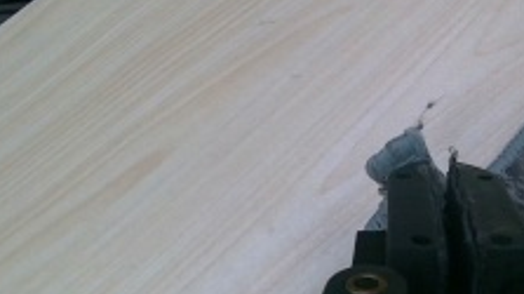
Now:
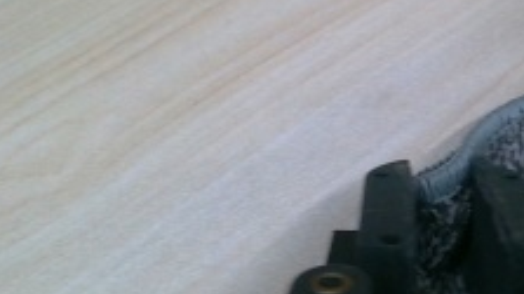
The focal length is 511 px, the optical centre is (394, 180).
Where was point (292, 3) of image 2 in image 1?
[318, 206]
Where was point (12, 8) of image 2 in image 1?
[126, 234]
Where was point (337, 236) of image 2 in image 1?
on the gripper
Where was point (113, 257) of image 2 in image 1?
out of view
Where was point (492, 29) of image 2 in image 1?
hidden
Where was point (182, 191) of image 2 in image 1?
out of view
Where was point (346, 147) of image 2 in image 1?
out of view
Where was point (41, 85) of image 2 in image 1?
out of view
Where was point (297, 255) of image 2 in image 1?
out of view
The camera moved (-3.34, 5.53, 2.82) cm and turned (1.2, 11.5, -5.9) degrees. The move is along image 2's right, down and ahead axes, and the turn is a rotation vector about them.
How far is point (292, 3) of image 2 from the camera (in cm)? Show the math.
In image 1: (318, 206)
Lens distortion: small
Corrected for the turn = (318, 206) rotated by (-1.2, -11.5, 5.9) degrees = (205, 205)
Disparity in y = 205 - 3 = 202 px
Pixels from centre = 205 - 180 = 25 px
Depth = (focal length * move down - pixels from centre * move ahead) / disparity = (511 * 5.53 - 25 * 2.82) / 202 = (2825.83 - 70.5) / 202 = 2755.33 / 202 = 13.6 cm
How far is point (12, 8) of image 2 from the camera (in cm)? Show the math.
In image 1: (126, 234)
Lens distortion: small
Corrected for the turn = (126, 234) rotated by (-1.2, -11.5, 5.9) degrees = (-29, 216)
Disparity in y = 216 - 8 = 208 px
Pixels from centre = 216 - 180 = 36 px
Depth = (focal length * move down - pixels from centre * move ahead) / disparity = (511 * 5.53 - 36 * 2.82) / 208 = (2825.83 - 101.52) / 208 = 2724.31 / 208 = 13.1 cm
